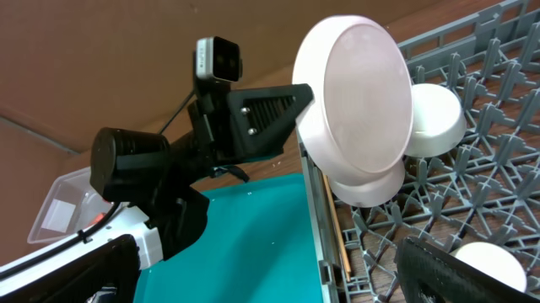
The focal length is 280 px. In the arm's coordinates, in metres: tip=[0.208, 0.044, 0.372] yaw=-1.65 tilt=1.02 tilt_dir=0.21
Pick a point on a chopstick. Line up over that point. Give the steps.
Chopstick: at (331, 199)
Where the gripper would land: (378, 294)
Offset right in the image ~ -0.049 m
Offset up in the image ~ 0.147 m
Image right, in the arm's axes = (cos(yaw), sin(yaw)) = (cos(-1.65), sin(-1.65)) = (-0.079, -0.997)
Image up, in the arm's axes = (-sin(yaw), cos(yaw)) = (0.997, -0.079)
Move = offset right * image right + offset up * image up = -0.049 * (-0.079, -0.997) + 0.147 * (0.997, -0.079) = (0.150, 0.037) m
New position = tip + move = (0.208, 0.044) + (0.150, 0.037) = (0.358, 0.081) m
Distance to move = sqrt(0.150**2 + 0.037**2) = 0.154 m
Lined up before moving (within 0.02 m)? 0.154 >= 0.02, so no
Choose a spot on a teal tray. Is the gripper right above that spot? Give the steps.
Teal tray: at (248, 263)
Where the gripper would land: (378, 294)
Offset right in the image ~ -0.219 m
Offset up in the image ~ 0.055 m
Image right, in the arm's axes = (cos(yaw), sin(yaw)) = (cos(-1.65), sin(-1.65)) = (-0.079, -0.997)
Image up, in the arm's axes = (-sin(yaw), cos(yaw)) = (0.997, -0.079)
Move = offset right * image right + offset up * image up = -0.219 * (-0.079, -0.997) + 0.055 * (0.997, -0.079) = (0.072, 0.214) m
New position = tip + move = (0.208, 0.044) + (0.072, 0.214) = (0.280, 0.258) m
Distance to move = sqrt(0.072**2 + 0.214**2) = 0.226 m
Lined up (within 0.02 m)? 0.226 >= 0.02, so no
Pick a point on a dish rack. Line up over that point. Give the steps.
Dish rack: at (466, 201)
Where the gripper would land: (378, 294)
Offset right in the image ~ 0.141 m
Offset up in the image ~ 0.116 m
Image right, in the arm's axes = (cos(yaw), sin(yaw)) = (cos(-1.65), sin(-1.65)) = (-0.079, -0.997)
Image up, in the arm's axes = (-sin(yaw), cos(yaw)) = (0.997, -0.079)
Move = offset right * image right + offset up * image up = 0.141 * (-0.079, -0.997) + 0.116 * (0.997, -0.079) = (0.105, -0.150) m
New position = tip + move = (0.208, 0.044) + (0.105, -0.150) = (0.313, -0.106) m
Distance to move = sqrt(0.105**2 + (-0.150)**2) = 0.183 m
Lined up before moving (within 0.02 m)? 0.183 >= 0.02, so no
